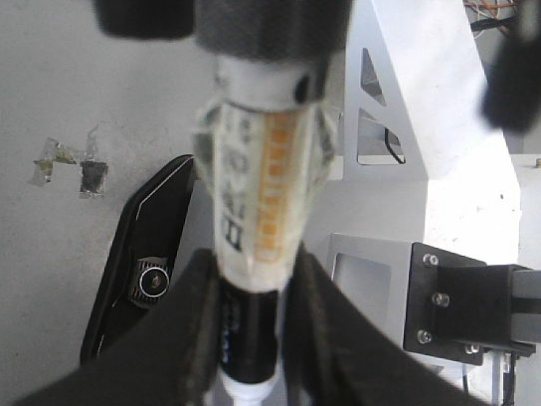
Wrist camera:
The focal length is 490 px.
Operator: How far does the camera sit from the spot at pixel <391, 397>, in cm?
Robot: Maybe 6 centimetres.
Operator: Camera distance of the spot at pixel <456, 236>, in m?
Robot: Maybe 0.48 metres.
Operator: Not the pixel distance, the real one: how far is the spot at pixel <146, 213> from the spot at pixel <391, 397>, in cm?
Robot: I get 89 centimetres.
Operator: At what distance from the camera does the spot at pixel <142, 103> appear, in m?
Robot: 1.04 metres or so.
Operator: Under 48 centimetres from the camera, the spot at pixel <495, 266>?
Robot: Yes
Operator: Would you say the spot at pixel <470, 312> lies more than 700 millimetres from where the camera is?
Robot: No
